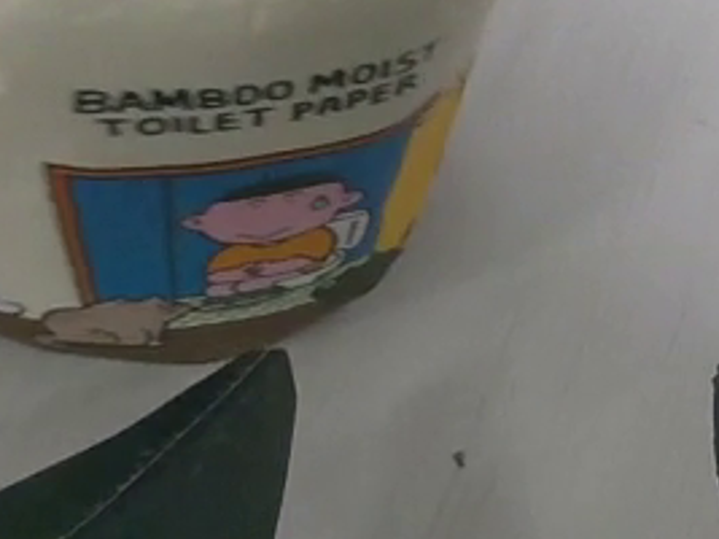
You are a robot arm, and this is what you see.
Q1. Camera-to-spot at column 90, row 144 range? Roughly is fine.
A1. 13cm

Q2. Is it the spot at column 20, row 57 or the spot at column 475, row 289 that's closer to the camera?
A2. The spot at column 20, row 57

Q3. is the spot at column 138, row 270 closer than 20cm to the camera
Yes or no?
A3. Yes

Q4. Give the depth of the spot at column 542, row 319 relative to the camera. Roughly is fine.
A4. 22cm

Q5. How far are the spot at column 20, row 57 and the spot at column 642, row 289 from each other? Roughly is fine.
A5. 15cm

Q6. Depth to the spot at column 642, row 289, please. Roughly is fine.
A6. 23cm

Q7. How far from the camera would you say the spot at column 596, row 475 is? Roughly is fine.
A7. 21cm

